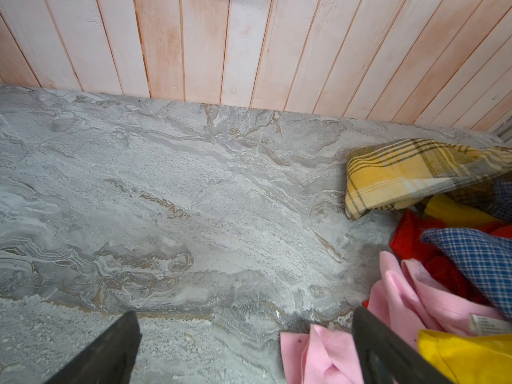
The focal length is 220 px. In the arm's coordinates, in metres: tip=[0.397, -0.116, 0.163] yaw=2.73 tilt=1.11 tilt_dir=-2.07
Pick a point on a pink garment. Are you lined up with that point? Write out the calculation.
Pink garment: pixel (412, 303)
Going straight down, the gripper lands at: (219, 347)
Offset right in the image ~ 0.185 m
Offset up in the image ~ 0.031 m
Image right, in the arm's axes = (cos(yaw), sin(yaw)) = (cos(2.73), sin(2.73)) = (-0.916, 0.400)
Image up, in the arm's axes = (-sin(yaw), cos(yaw)) = (-0.400, -0.916)
Move = offset right * image right + offset up * image up = 0.185 * (-0.916, 0.400) + 0.031 * (-0.400, -0.916) = (-0.182, 0.046) m
Goal = tip + move = (0.397, -0.116) + (-0.182, 0.046) = (0.215, -0.070) m
Distance to move = sqrt((-0.182)**2 + 0.046**2) = 0.188 m
Lined up (within 0.02 m)? 0.188 >= 0.02, so no
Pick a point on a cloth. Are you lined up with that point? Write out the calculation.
Cloth: pixel (493, 364)
Going straight down, the gripper lands at: (219, 347)
Offset right in the image ~ 0.178 m
Offset up in the image ~ -0.016 m
Image right, in the arm's axes = (cos(yaw), sin(yaw)) = (cos(2.73), sin(2.73)) = (-0.916, 0.400)
Image up, in the arm's axes = (-sin(yaw), cos(yaw)) = (-0.400, -0.916)
Move = offset right * image right + offset up * image up = 0.178 * (-0.916, 0.400) + (-0.016) * (-0.400, -0.916) = (-0.157, 0.086) m
Goal = tip + move = (0.397, -0.116) + (-0.157, 0.086) = (0.240, -0.030) m
Distance to move = sqrt((-0.157)**2 + 0.086**2) = 0.179 m
Lined up (within 0.02 m)? 0.179 >= 0.02, so no
